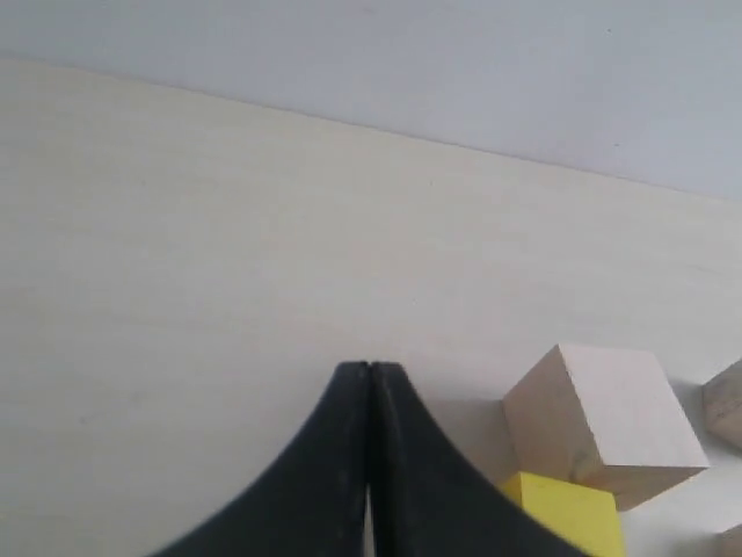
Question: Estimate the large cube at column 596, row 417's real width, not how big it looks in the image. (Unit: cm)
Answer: approx. 10.9 cm

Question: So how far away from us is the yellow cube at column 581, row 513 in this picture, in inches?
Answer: approx. 12.4 in

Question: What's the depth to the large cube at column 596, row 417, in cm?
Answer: approx. 33.8 cm

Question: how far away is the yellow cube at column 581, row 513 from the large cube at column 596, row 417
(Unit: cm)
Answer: approx. 5.4 cm

